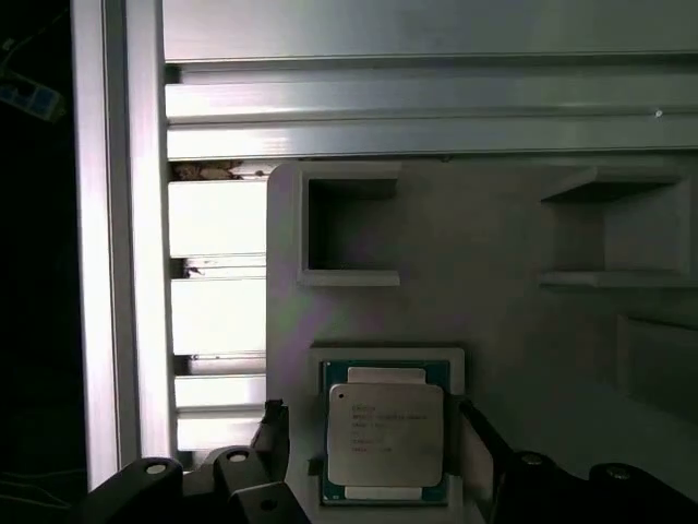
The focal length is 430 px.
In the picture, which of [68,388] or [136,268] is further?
[68,388]

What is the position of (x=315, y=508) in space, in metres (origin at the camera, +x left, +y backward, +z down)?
(0.012, -0.159, 0.088)

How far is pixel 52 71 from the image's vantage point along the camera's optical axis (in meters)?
0.97

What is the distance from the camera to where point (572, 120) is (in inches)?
7.00

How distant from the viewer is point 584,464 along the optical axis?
17.3 centimetres

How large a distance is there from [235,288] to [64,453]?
3.646 ft

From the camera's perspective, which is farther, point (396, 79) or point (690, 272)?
point (396, 79)

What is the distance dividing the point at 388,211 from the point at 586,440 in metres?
0.12

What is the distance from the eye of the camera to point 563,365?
0.564 feet

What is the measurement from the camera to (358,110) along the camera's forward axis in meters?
0.18

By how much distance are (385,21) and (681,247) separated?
13.7 cm

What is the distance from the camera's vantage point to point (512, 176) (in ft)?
0.56

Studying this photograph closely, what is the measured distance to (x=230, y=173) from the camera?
180 millimetres

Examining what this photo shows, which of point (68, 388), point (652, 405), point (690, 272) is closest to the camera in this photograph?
point (690, 272)

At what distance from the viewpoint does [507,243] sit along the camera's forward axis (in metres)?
0.17

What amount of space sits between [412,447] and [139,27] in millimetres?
199

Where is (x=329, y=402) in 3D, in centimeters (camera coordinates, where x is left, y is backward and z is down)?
(0.6, -15.7, 4.8)

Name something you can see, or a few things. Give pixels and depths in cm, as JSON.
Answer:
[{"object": "cpu", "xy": [384, 436], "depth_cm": 15.7}, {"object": "pale grey fixture plate", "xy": [491, 317], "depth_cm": 17.2}]
